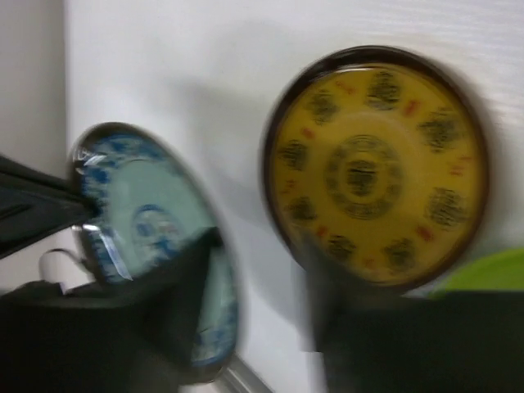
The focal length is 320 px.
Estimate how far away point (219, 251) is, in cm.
13.6
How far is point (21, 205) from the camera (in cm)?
19.9
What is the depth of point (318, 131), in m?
0.23
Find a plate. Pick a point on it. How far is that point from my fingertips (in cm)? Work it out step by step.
Where the fingertips would meet: pixel (256, 235), depth ≈ 14.9 cm
Plate: pixel (375, 164), depth ≈ 20.0 cm
Forward = object depth - fingertip depth = 20.0 - 14.9 = 5.1 cm
Right of the fingertips ≈ 7.2 cm
Down from the fingertips ≈ -3.8 cm
Total distance = sqrt(forward^2 + right^2 + down^2) = sqrt(5.1^2 + 7.2^2 + (-3.8)^2) = 9.6 cm
